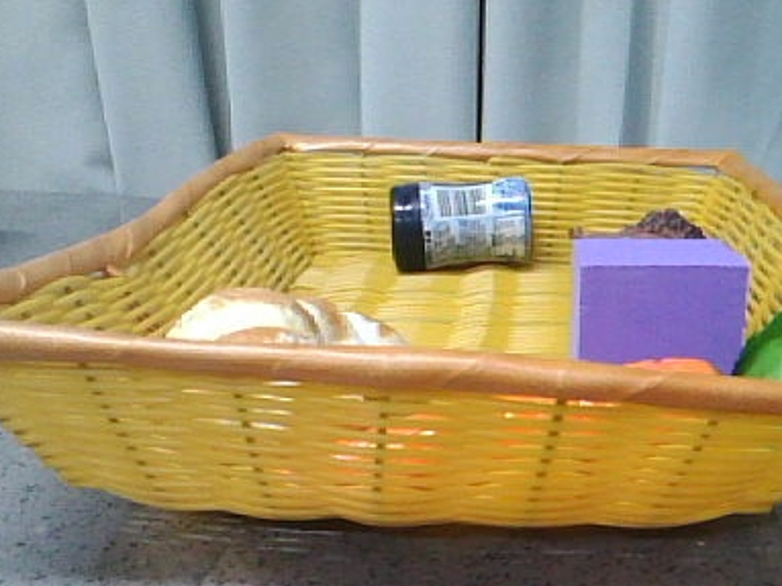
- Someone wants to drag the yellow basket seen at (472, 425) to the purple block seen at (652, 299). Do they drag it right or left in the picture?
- Right
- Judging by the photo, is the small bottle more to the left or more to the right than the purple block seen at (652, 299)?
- Left
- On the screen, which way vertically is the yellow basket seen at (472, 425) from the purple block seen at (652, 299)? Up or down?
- Down
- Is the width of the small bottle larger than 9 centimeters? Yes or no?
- No
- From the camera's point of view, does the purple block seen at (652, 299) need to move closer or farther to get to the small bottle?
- Farther
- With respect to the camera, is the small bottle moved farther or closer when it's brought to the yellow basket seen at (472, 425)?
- Closer
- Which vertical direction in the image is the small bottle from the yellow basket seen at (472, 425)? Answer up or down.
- Up
